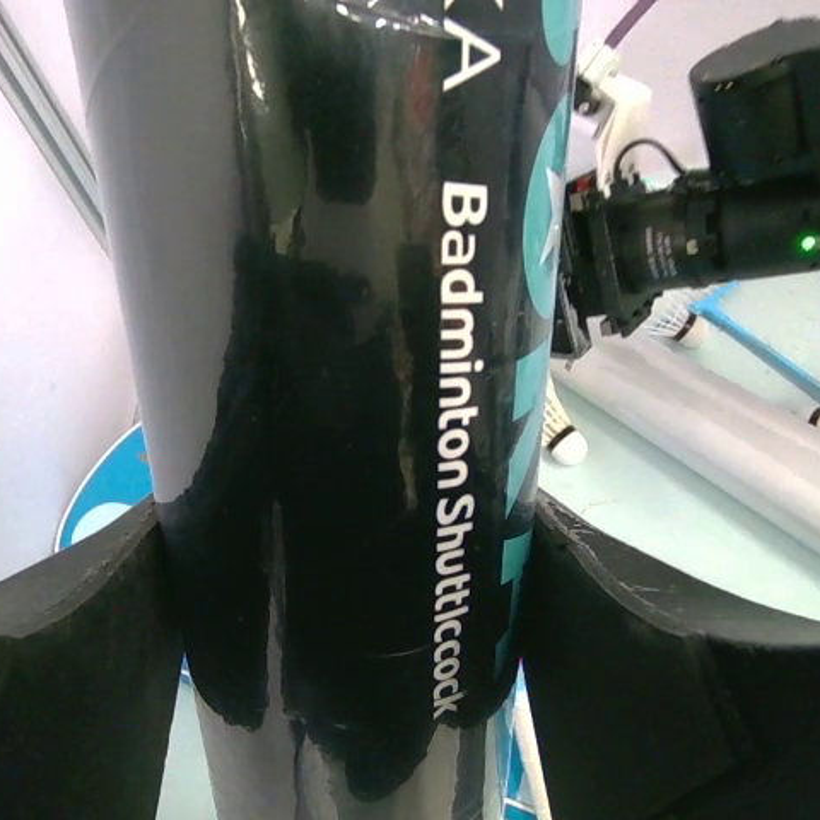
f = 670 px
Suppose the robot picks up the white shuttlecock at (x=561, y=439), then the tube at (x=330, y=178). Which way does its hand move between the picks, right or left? left
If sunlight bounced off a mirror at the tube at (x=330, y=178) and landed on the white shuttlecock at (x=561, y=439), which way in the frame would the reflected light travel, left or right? right
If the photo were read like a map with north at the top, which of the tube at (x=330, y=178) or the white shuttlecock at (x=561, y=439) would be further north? the tube
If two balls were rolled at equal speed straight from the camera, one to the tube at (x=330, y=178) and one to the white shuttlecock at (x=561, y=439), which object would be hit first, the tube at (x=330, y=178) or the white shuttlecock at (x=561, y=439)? the tube
